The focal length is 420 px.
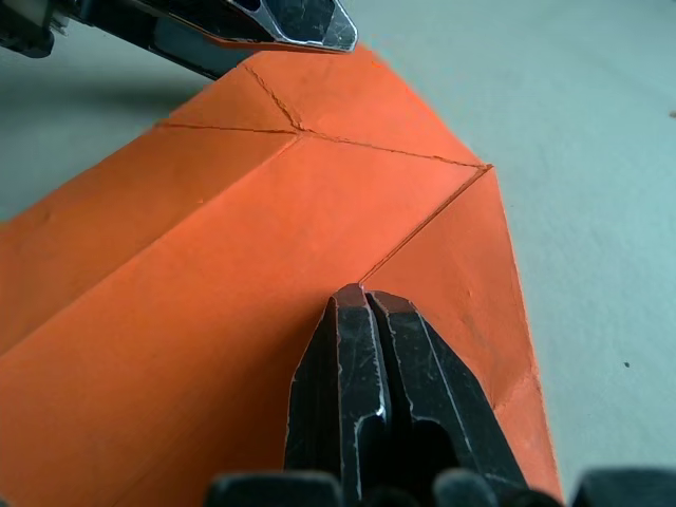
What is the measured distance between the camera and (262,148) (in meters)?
0.13

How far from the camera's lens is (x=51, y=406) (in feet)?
0.29

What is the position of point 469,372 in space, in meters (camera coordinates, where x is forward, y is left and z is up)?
(0.067, -0.021, -0.020)

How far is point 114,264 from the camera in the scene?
4.12 inches

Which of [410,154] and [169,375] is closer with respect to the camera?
[169,375]

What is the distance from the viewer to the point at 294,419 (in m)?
0.06

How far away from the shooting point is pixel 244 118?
135 mm

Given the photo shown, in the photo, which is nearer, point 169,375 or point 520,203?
point 169,375

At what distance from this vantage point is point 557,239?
5.09 inches

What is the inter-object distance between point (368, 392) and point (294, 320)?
44mm

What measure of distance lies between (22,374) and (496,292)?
115 millimetres

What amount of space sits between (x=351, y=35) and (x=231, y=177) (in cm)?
5.2

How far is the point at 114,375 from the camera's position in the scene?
92mm

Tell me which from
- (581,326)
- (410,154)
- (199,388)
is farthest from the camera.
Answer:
(410,154)

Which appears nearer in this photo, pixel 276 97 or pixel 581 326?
pixel 581 326

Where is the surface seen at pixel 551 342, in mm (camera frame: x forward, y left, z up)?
(109, -57, -24)

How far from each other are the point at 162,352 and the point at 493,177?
11.4 centimetres

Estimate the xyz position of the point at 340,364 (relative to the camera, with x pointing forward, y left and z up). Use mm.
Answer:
(65, 0, -18)

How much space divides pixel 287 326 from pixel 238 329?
12 mm

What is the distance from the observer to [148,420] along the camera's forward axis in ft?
0.28

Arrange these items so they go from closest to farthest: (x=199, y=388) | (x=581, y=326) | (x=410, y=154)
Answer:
1. (x=199, y=388)
2. (x=581, y=326)
3. (x=410, y=154)

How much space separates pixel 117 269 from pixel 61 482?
0.155 feet

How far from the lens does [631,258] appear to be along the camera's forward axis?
125 millimetres
